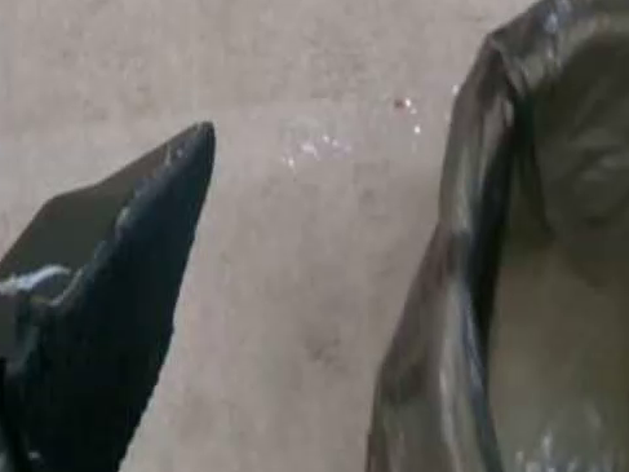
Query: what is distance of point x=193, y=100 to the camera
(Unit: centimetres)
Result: 49.8
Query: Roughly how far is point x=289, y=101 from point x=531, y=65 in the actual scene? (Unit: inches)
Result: 11.8
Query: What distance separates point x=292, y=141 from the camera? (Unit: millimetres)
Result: 500
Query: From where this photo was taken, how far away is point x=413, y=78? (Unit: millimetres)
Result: 532
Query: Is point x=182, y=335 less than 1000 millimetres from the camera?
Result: yes
